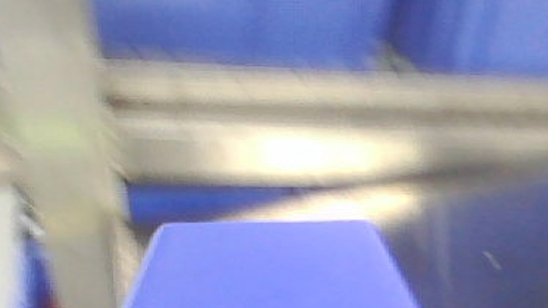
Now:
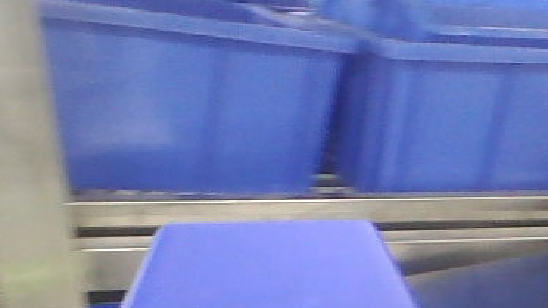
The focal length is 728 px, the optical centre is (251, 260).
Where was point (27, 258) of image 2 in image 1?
[52, 133]
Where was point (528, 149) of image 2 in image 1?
out of view
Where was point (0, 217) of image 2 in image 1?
[21, 83]
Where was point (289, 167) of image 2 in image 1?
[348, 34]
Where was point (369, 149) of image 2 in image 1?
[444, 18]
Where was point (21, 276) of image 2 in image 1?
[45, 153]
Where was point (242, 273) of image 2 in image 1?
moved
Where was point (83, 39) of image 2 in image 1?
out of view
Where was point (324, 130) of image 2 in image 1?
out of view
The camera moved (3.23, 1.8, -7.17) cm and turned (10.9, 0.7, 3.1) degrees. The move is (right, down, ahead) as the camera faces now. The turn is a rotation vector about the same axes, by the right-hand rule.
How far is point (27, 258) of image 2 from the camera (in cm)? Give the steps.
In image 1: (52, 133)
Lens distortion: small
Corrected for the turn = (52, 133) rotated by (-10.9, -0.7, -3.1) degrees = (42, 284)
Parallax in y = 284 − 258 = 26 px
Pixels from centre = 284 − 260 = 24 px
Depth = (focal length × move down − pixels from centre × move ahead) / parallax = (728 × 1.8 − 24 × (-7.17)) / 26 = (1310.4 − (-172.08)) / 26 = 1482.48 / 26 = 57.0 cm
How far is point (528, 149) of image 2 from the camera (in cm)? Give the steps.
In image 1: out of view, so can't triangulate
Estimated depth ≈ 77.5 cm
